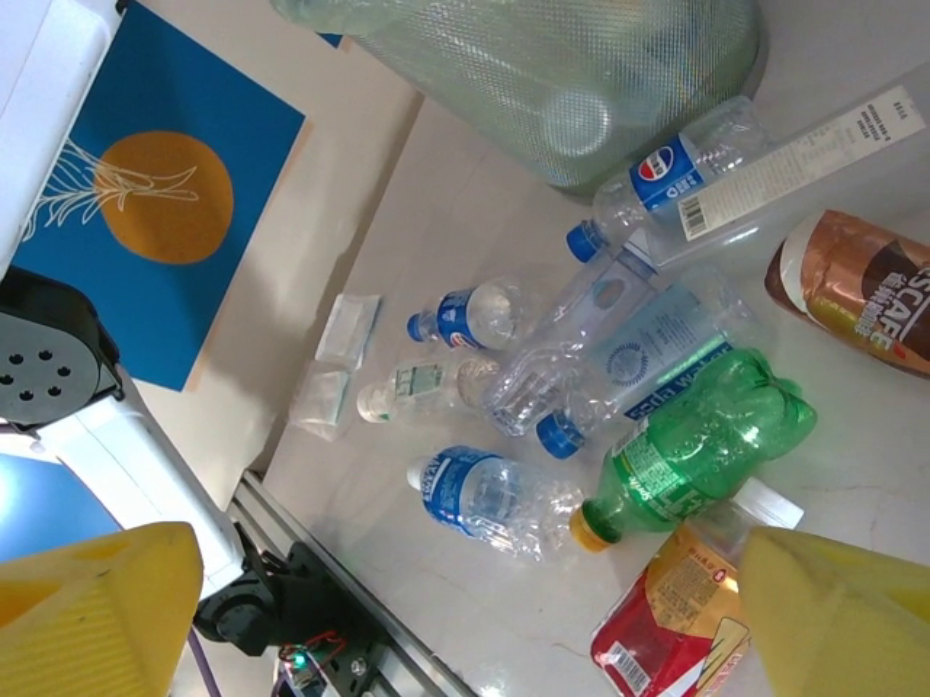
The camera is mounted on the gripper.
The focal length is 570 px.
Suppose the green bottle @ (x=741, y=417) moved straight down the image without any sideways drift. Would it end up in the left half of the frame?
no
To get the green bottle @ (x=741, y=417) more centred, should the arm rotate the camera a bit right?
yes
